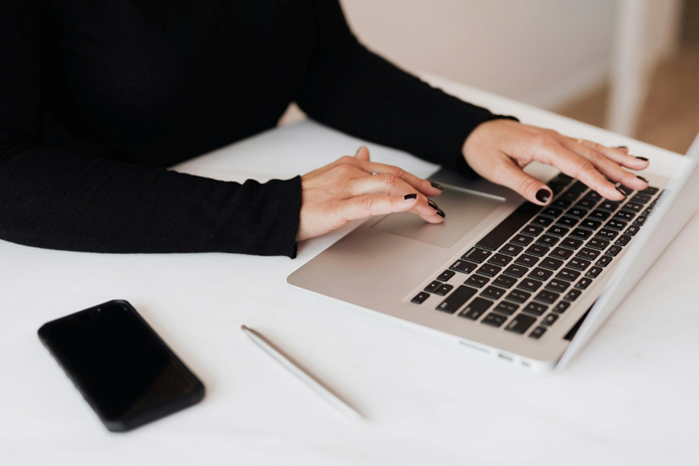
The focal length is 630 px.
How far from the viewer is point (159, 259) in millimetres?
663

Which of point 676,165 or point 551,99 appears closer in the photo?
point 676,165

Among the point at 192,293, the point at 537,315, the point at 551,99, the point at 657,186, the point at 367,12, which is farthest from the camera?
the point at 551,99

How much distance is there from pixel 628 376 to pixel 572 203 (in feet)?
0.93

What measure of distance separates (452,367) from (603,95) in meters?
2.76

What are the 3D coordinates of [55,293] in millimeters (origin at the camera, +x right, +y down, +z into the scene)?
(-282, 59, 608)

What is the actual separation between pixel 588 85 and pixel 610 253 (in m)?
2.63

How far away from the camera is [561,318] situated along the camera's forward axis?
507 mm

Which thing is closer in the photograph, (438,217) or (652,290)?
(652,290)

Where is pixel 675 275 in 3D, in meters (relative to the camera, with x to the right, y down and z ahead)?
(0.31, 0.04, 0.59)

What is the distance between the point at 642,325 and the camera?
20.9 inches

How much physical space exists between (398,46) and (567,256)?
160 centimetres

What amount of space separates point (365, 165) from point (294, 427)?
1.23 feet

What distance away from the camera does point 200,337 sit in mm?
540

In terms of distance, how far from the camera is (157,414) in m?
0.45

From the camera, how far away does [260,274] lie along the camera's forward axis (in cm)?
63

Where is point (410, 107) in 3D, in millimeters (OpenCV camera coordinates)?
(90, -185, 933)

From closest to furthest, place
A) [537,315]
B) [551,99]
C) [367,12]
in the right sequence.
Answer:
[537,315] → [367,12] → [551,99]

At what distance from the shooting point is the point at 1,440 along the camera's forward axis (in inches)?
17.7

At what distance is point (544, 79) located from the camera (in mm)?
2758

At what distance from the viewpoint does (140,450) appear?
43cm

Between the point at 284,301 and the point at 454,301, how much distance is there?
0.16m

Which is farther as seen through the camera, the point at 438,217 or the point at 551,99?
the point at 551,99
